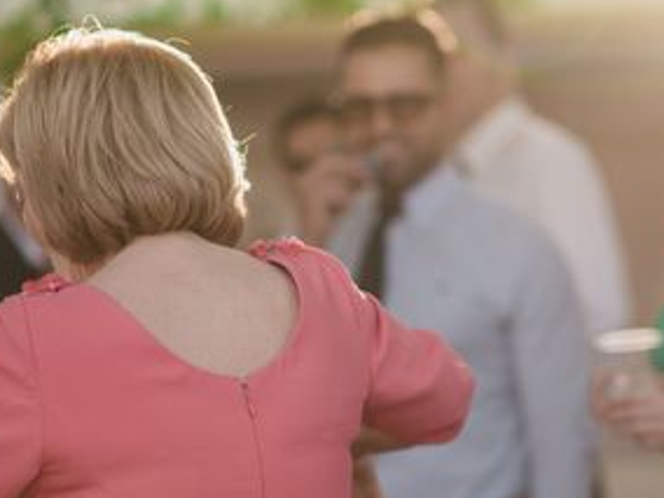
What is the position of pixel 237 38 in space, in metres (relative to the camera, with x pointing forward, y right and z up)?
(17.31, -0.60, 1.33)

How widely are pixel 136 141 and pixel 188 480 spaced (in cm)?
46

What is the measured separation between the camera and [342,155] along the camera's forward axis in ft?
22.3

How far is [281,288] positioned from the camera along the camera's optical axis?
3717 mm

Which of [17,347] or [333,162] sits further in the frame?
[333,162]

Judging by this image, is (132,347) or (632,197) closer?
(132,347)

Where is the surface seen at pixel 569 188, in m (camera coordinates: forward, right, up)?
(8.19, 0.71, 0.18)

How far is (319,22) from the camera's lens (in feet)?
56.9

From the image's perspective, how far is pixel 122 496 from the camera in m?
3.48

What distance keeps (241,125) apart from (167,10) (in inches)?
38.9

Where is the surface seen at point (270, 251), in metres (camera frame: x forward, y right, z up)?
(3.81, -0.09, 0.00)

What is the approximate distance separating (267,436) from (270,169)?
592 inches

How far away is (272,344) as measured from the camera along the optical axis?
363cm

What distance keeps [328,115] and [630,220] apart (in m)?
11.3

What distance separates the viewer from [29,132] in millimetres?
3612

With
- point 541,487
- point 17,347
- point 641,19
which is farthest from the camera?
point 641,19

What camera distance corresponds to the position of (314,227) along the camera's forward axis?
6.82 m

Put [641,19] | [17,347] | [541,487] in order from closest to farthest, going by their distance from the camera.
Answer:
[17,347]
[541,487]
[641,19]

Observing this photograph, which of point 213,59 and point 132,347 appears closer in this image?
point 132,347

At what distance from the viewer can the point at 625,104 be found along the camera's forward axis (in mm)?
18746

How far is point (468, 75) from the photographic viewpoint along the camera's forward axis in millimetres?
7766

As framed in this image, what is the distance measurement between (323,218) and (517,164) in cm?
158

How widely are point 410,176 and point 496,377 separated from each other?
547 millimetres
